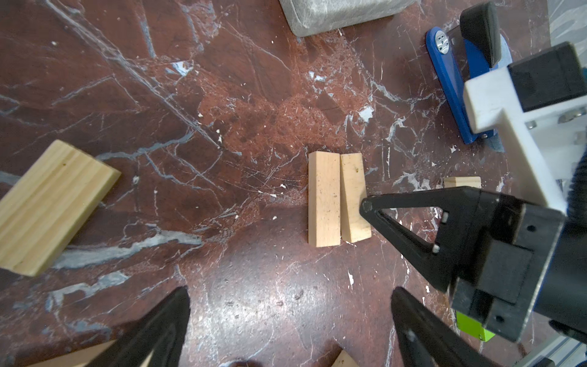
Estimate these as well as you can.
If the lime green block at (463, 324) and the pale wood block at (325, 162) swapped places, on which side of the lime green block at (463, 324) would the pale wood block at (325, 162) then be in the image, right or left? Answer: Right
If someone said the camera shows the lime green block at (463, 324) on the gripper's left, would you agree or disagree? Answer: Disagree
Were both items moved onto the same ray from the camera without changing their distances, which would be the occluder, the lime green block at (463, 324) or the pale wood block at (325, 162)? Answer: The pale wood block
If the camera focused exactly on the pale wood block at (325, 162), would the lime green block at (463, 324) be blurred because it lies behind the focus or in front of the focus? Answer: Behind the focus
